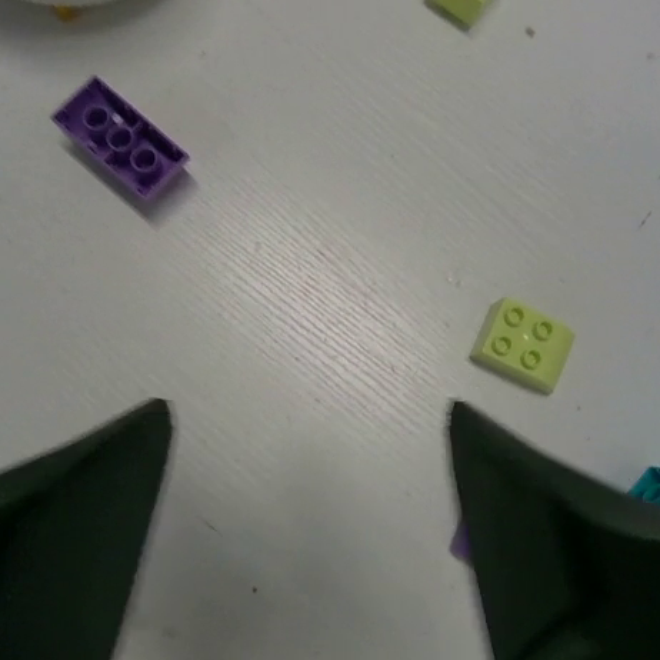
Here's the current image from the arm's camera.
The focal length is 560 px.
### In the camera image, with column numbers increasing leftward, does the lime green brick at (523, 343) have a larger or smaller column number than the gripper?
smaller

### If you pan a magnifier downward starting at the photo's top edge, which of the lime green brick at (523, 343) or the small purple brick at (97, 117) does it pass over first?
the small purple brick

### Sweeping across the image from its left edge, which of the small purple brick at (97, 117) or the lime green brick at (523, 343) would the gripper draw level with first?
the small purple brick

